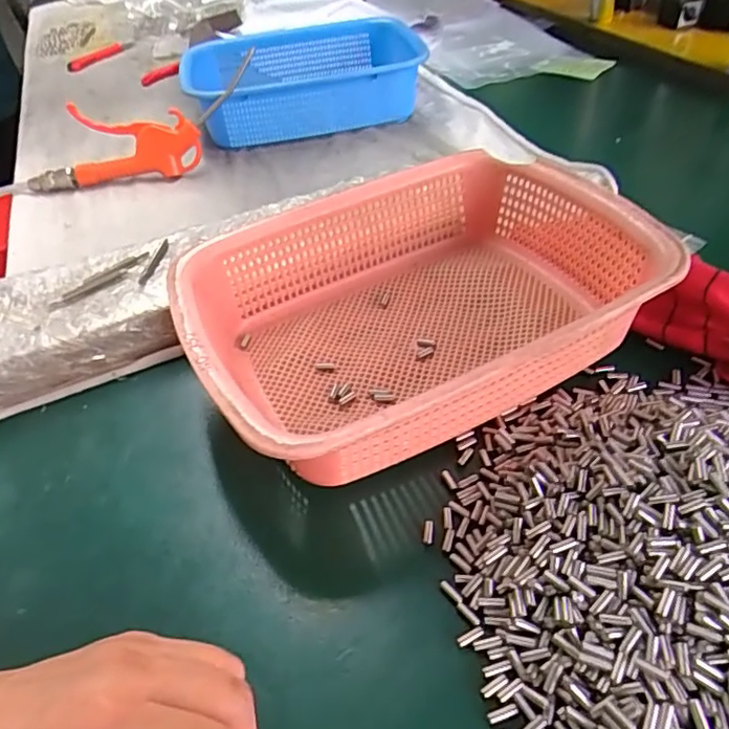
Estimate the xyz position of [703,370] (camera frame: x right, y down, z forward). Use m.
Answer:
(0.221, 0.004, 0.393)

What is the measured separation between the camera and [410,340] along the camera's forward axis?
442mm

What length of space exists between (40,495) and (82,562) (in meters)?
0.06

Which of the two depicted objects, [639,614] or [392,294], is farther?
[392,294]

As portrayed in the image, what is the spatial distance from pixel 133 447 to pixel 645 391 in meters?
0.33

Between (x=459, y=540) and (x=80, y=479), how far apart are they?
234mm

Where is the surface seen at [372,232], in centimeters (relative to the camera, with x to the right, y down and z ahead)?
(0.6, -10.5, 48.0)

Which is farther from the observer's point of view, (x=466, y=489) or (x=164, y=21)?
(x=164, y=21)

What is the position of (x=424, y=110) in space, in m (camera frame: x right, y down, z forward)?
(0.075, -0.318, 0.755)

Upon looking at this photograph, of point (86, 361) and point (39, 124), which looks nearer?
point (86, 361)

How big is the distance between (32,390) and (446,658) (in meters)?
0.33

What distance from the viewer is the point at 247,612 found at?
31.0 cm

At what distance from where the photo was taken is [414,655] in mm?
286

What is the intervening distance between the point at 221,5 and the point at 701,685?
1219 mm

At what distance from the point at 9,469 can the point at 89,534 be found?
8.5 cm

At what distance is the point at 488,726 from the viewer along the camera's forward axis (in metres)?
0.26

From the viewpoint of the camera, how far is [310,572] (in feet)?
1.11

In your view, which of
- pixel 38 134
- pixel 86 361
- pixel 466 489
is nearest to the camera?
pixel 466 489

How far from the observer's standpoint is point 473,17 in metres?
1.01

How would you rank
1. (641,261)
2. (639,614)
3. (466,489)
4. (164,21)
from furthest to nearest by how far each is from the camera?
(164,21) > (641,261) > (466,489) > (639,614)

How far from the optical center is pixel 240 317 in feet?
1.49

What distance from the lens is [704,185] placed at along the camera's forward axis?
744mm

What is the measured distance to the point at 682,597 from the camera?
266 millimetres
